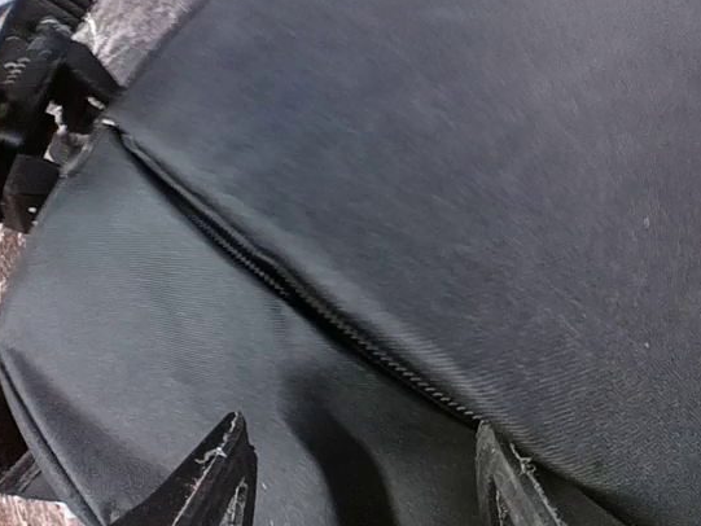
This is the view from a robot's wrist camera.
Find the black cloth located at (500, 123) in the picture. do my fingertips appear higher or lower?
Lower.
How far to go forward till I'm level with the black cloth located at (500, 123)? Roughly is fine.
6 cm.
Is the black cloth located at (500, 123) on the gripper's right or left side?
Right.
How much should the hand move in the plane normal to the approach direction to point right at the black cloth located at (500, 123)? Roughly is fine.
Right: 4 cm; up: 6 cm.
